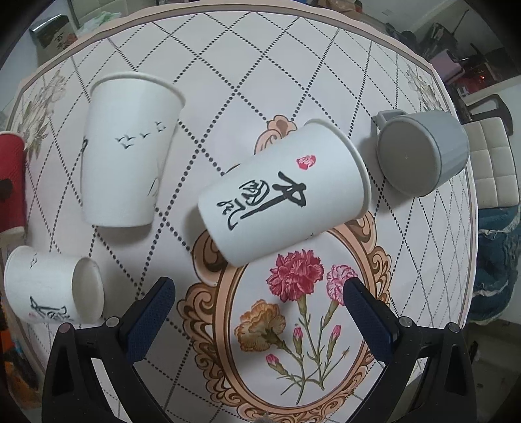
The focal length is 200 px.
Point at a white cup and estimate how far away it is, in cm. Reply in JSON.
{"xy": [308, 184], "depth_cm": 9.5}
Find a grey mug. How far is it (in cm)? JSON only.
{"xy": [422, 149], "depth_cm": 11.6}
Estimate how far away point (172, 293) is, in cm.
10.6
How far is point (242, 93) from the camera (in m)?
0.152
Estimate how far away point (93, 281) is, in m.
0.119
